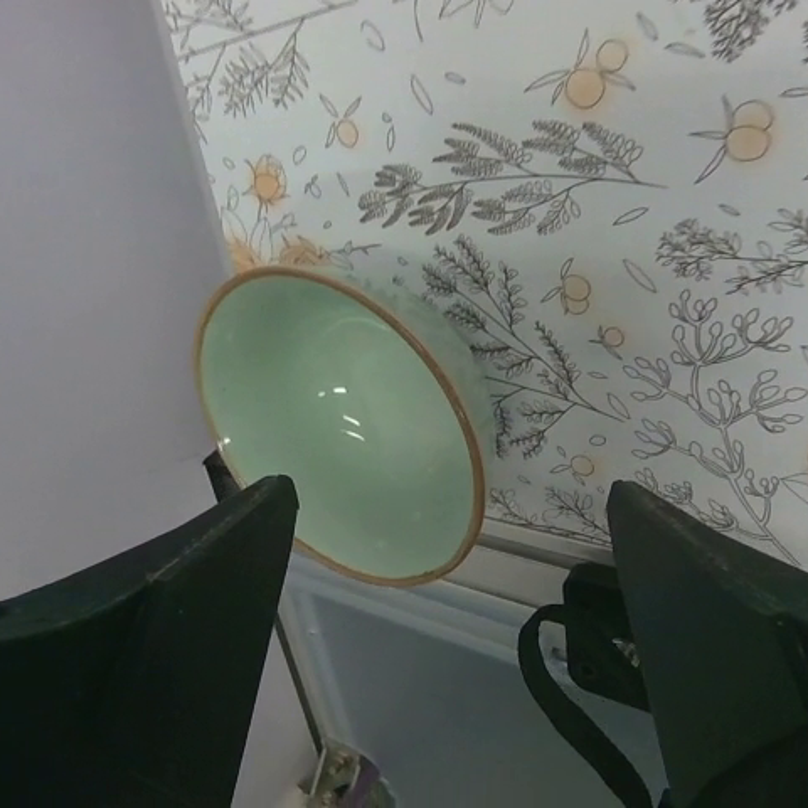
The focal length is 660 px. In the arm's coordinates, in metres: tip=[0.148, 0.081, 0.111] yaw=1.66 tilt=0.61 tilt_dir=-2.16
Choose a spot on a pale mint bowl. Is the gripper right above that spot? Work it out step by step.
Pale mint bowl: pixel (340, 386)
Going straight down, the gripper lands at: (592, 339)
Gap right in the picture ≈ -0.092 m
Gap up in the picture ≈ -0.030 m
Picture right, in the arm's axes = (cos(yaw), sin(yaw)) = (cos(1.66), sin(1.66)) = (-0.089, 0.996)
Picture up, in the arm's axes = (-sin(yaw), cos(yaw)) = (-0.996, -0.089)
Move = gap right × picture right + gap up × picture up = -0.092 × (-0.089, 0.996) + (-0.030) × (-0.996, -0.089) = (0.038, -0.089) m
New position = tip + move = (0.148, 0.081) + (0.038, -0.089) = (0.186, -0.008) m
Length of the move = √(0.038² + (-0.089)²) = 0.097 m
Lined up (within 0.02 m)? 0.097 ≥ 0.02, so no
